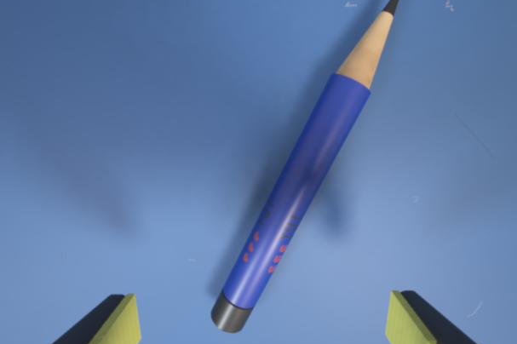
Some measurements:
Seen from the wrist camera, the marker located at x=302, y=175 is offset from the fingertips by 1.4cm right.
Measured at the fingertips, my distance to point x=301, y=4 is 10.9cm.
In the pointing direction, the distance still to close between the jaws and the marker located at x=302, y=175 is 2.1cm.
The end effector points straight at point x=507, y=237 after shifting 11.0cm right and 0.8cm up.
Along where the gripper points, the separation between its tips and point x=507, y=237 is 3.6cm.
